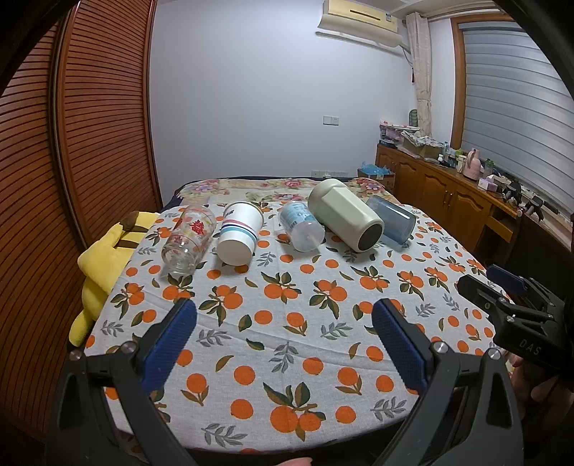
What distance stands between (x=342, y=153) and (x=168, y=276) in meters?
2.318

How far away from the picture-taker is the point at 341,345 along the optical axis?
213mm

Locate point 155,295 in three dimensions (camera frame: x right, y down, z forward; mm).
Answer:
(-175, 77, 253)

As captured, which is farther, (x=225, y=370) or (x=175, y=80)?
(x=175, y=80)

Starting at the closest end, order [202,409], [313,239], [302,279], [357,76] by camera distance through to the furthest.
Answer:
[202,409], [302,279], [313,239], [357,76]

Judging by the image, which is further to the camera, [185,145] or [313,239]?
[185,145]

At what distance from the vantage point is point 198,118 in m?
1.800

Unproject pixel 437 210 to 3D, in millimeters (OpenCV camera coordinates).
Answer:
(1195, -220, 1425)

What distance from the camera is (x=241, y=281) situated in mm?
292

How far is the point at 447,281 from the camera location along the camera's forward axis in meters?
0.299

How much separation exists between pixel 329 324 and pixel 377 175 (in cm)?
200.5

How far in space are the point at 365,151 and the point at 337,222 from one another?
2266 millimetres

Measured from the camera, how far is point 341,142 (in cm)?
215.9

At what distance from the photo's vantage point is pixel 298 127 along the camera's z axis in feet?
6.613

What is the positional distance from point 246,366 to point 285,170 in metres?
2.237

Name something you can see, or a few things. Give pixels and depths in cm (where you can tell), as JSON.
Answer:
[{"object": "wardrobe", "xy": [90, 143]}, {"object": "tablecloth", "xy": [287, 323], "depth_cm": 23.9}]

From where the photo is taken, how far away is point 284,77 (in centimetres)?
170.6

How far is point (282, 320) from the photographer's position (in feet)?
0.792
